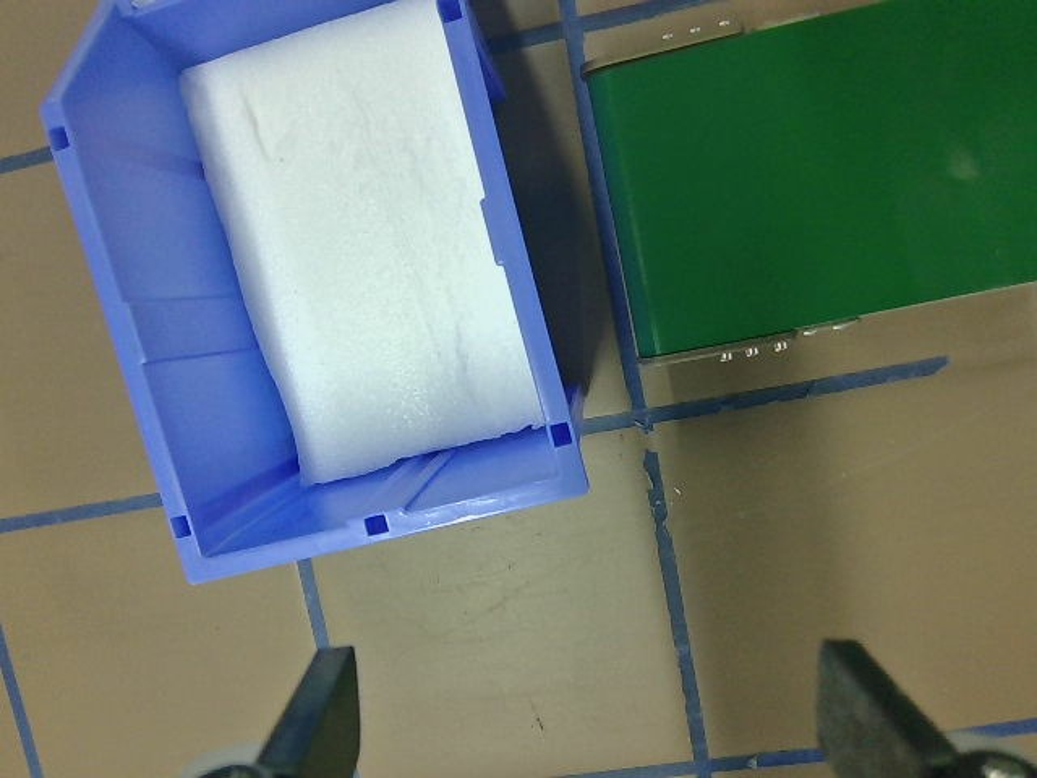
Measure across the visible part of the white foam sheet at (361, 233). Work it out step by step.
Physical size ≈ 25.2 cm
Endpoints: (304, 32), (424, 451)
Size in the image = √((424 - 304)² + (451 - 32)²) = 436 px
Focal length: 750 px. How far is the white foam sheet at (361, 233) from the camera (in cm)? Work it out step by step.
Distance from the camera = focal length × physical size / size in the image = 750 × 25.2 / 436 = 43.3 cm
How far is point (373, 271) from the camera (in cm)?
44.0
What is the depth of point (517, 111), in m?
0.454
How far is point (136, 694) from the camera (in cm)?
53.3
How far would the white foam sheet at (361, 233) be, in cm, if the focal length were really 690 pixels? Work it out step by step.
Distance from the camera = focal length × physical size / size in the image = 690 × 25.2 / 436 = 39.9 cm
